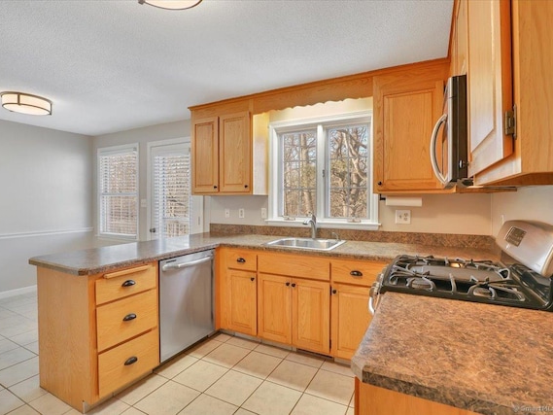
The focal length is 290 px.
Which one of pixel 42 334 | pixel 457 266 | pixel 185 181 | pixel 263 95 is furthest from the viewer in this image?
pixel 185 181

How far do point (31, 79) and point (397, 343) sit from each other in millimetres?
3328

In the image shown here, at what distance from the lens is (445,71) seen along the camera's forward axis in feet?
6.72

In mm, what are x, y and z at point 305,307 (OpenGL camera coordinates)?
(231, -782, -2264)

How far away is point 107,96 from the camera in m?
2.98

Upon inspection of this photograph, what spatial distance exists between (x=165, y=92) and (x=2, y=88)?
1.45 m

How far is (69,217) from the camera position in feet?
14.9

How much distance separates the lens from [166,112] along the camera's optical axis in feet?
11.5

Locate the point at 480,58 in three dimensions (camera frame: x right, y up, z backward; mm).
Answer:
(563, 410, -778)

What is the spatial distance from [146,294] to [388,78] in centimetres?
238

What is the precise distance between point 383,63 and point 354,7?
0.70 m

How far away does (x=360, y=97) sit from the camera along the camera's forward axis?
2.36 m

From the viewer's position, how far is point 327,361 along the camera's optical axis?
2.24m

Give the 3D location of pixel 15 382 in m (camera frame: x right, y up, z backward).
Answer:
(-1.80, -1.21, -2.09)

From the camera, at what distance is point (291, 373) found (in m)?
2.10

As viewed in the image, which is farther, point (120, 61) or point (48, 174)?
point (48, 174)

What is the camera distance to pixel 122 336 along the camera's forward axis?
6.25 ft

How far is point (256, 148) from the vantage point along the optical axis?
2918 mm

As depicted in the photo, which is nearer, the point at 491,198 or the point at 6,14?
the point at 6,14

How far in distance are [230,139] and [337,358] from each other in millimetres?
2190

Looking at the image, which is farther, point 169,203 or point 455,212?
point 169,203

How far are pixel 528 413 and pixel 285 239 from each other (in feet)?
7.83

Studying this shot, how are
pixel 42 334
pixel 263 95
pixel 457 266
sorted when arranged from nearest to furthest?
pixel 457 266 < pixel 42 334 < pixel 263 95
